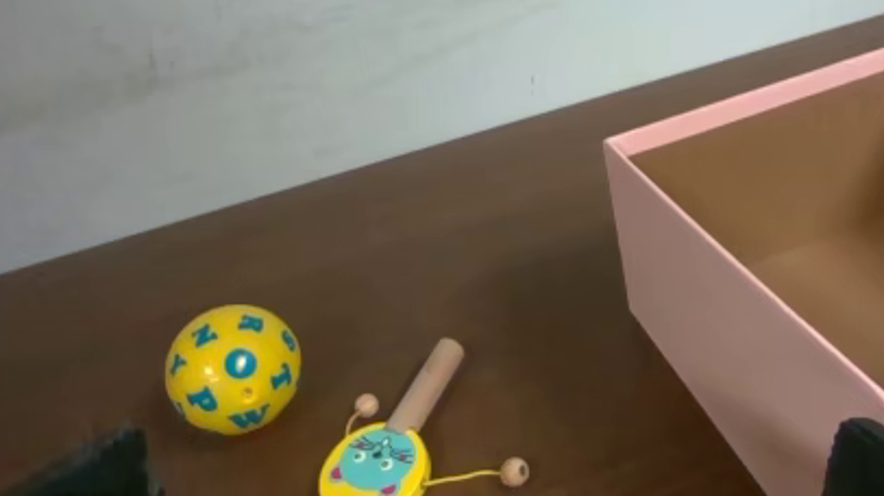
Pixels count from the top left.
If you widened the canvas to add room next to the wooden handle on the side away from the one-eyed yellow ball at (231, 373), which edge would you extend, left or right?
right
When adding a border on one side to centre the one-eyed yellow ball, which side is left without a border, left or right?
right
